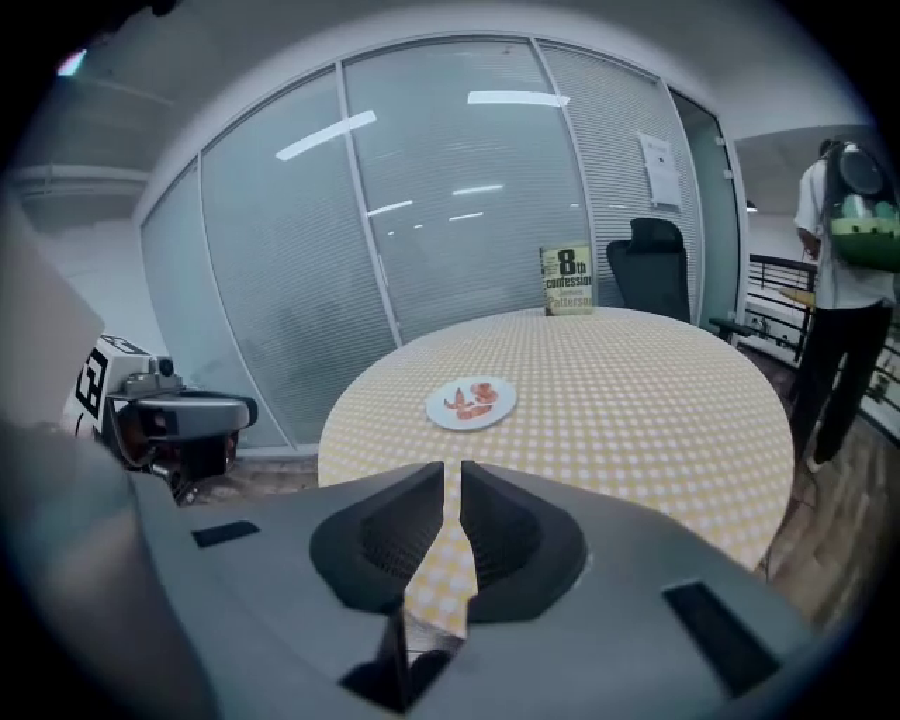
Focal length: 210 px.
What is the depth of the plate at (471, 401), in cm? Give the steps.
Physical size ≈ 15.2 cm
Edge pixels: (426, 415), (515, 392)
Size in pixels = √((515 − 426)² + (415 − 392)²) = 92 px
Depth = focal length × physical size / size in pixels = 210 × 15.2 / 92 = 34.7 cm
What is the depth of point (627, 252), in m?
0.769
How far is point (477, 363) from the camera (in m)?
0.502
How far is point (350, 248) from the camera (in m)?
0.902
